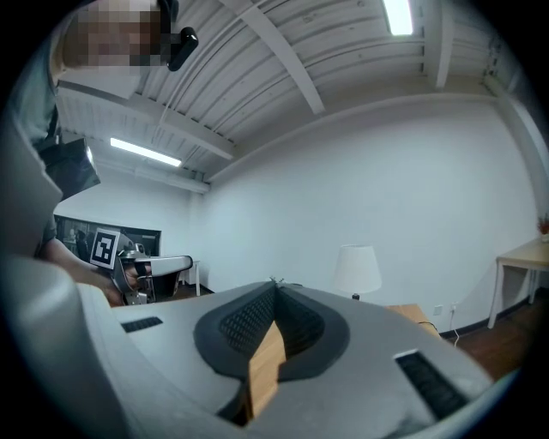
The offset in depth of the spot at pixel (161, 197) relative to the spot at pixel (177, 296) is 1.9 feet.
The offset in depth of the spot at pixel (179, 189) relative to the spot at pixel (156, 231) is 1.6 feet.
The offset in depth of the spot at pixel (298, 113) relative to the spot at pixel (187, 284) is -3.6 feet.
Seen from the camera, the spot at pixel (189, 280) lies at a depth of 8.1 feet.
